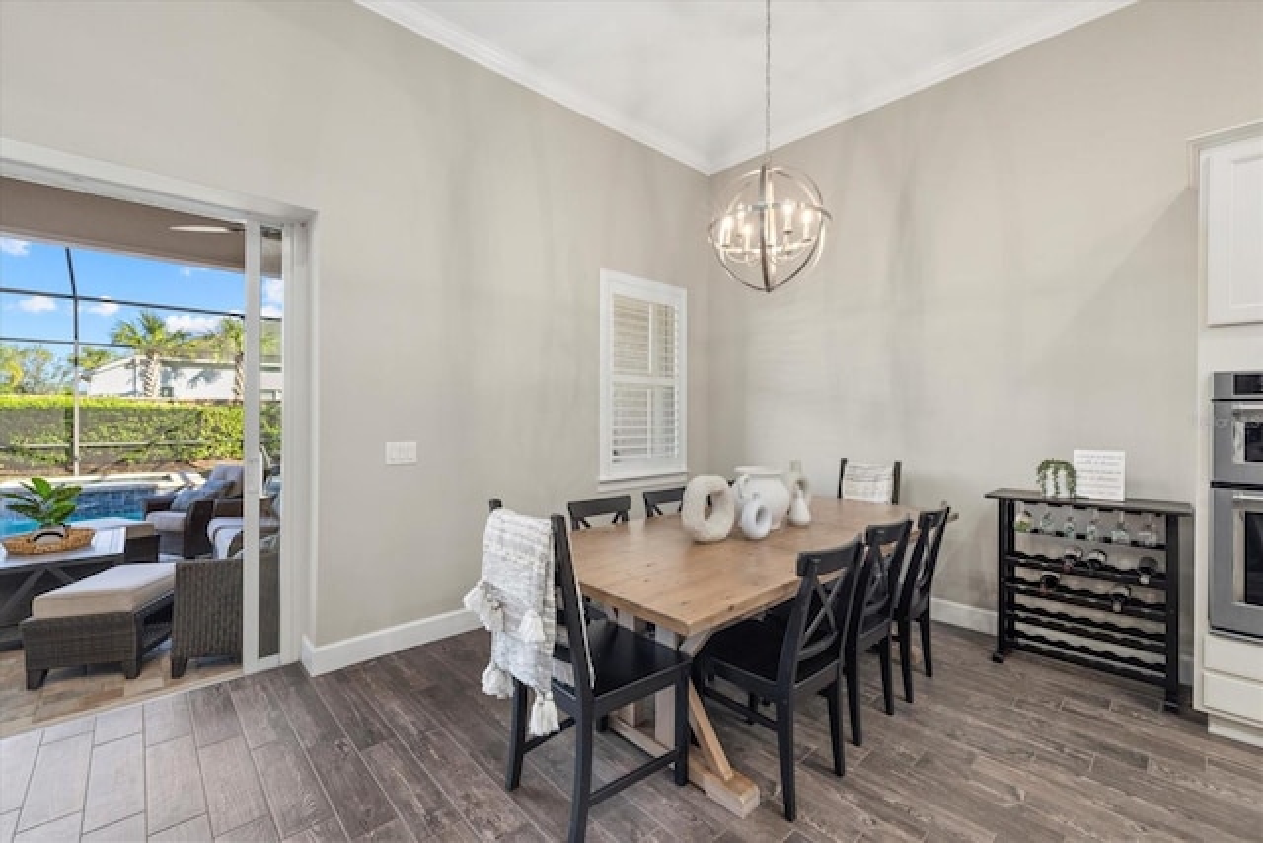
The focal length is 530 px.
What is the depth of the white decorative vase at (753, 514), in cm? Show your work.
Edge pixels: (755, 494), (755, 539)
Real span ≈ 20.2 cm
Span in the image = 539 - 494 = 45 px
Distance = focal length * real span / span in the image = 530 * 20.2 / 45 = 237.9 cm
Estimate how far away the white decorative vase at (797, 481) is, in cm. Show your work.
Edge pixels: (799, 460), (806, 502)
Real span ≈ 21.6 cm
Span in the image = sqrt((806 - 799)^2 + (502 - 460)^2) = 43 px
Distance = focal length * real span / span in the image = 530 * 21.6 / 43 = 266.2 cm
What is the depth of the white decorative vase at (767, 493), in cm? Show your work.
Edge pixels: (772, 466), (772, 531)
Real span ≈ 30.6 cm
Span in the image = 531 - 466 = 65 px
Distance = focal length * real span / span in the image = 530 * 30.6 / 65 = 249.5 cm
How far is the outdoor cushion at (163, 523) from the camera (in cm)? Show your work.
Edge pixels: (145, 519), (186, 520)
Real span ≈ 30.4 cm
Span in the image = sqrt((186 - 145)^2 + (520 - 519)^2) = 41 px
Distance = focal length * real span / span in the image = 530 * 30.4 / 41 = 393.0 cm
